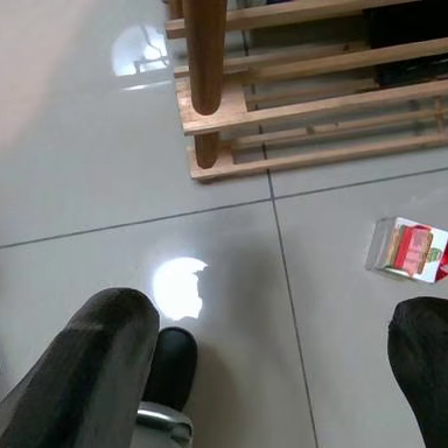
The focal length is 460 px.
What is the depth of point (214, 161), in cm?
53.4
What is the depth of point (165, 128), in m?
0.63
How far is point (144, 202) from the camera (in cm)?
63.8
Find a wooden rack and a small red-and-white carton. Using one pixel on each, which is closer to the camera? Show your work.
Wooden rack: pixel (229, 117), depth ≈ 37.5 cm
Small red-and-white carton: pixel (411, 250), depth ≈ 57.8 cm
Comparison: 37.5 < 57.8
Answer: wooden rack
